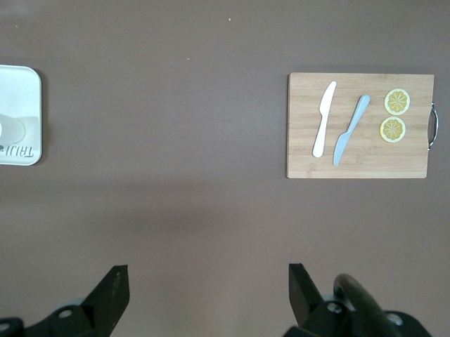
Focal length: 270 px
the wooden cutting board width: 32.9 cm
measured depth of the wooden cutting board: 63.3 cm
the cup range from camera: 57.1 cm
